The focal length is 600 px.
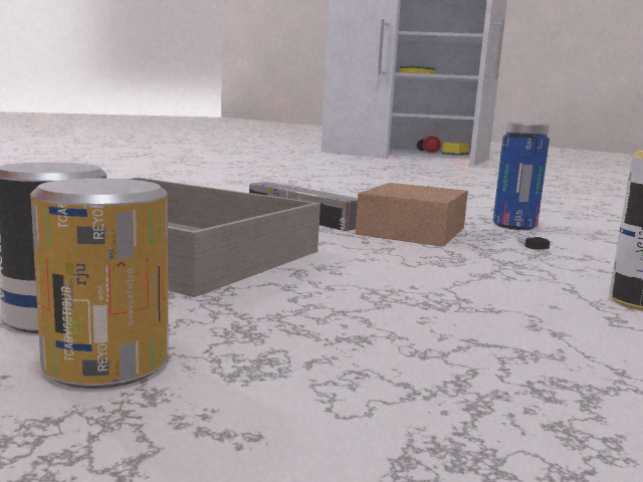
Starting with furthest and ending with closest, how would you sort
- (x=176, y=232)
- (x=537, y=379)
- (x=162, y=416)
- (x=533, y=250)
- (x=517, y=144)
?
(x=517, y=144) → (x=533, y=250) → (x=176, y=232) → (x=537, y=379) → (x=162, y=416)

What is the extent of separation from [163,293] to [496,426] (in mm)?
199

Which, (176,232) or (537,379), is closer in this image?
(537,379)

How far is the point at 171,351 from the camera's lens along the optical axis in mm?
385

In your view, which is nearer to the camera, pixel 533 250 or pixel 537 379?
pixel 537 379

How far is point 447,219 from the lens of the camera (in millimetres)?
723

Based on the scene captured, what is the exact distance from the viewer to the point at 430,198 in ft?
2.427

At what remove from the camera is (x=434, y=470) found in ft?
0.905

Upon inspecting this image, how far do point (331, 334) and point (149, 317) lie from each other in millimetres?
142

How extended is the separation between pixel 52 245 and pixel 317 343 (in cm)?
18.6

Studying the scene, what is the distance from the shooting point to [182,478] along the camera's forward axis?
0.258 meters

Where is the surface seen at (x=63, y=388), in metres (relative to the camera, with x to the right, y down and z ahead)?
(-0.144, 0.082, 0.329)

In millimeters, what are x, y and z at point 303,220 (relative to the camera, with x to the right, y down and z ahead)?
(-19, -22, 630)

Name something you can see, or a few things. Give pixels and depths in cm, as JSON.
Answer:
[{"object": "plug", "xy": [534, 242], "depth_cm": 73.1}, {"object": "box", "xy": [411, 213], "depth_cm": 73.2}, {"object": "jar", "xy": [520, 176], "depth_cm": 83.3}]

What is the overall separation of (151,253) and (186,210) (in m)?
0.427

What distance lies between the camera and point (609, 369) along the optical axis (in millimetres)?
400

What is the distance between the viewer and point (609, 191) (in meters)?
1.354

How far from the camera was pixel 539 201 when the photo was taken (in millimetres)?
849
